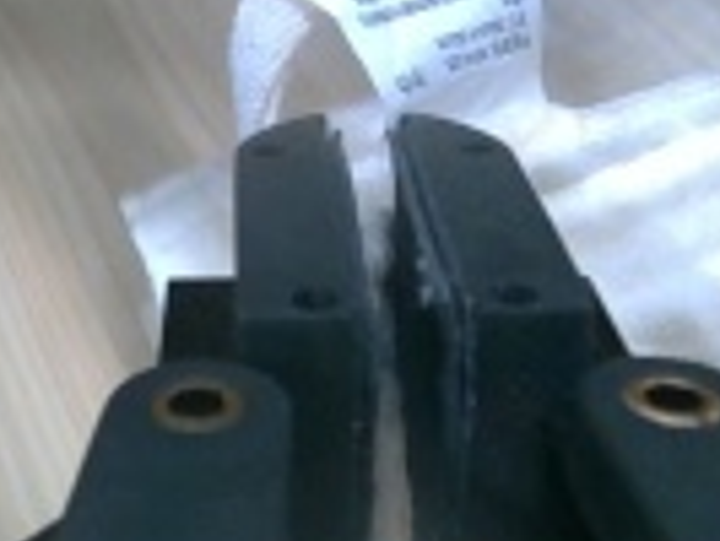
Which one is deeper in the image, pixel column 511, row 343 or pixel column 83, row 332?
pixel column 83, row 332
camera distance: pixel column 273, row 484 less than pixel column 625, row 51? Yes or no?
yes
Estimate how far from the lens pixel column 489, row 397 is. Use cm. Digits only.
7.8
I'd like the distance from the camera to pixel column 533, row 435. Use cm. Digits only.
7.9
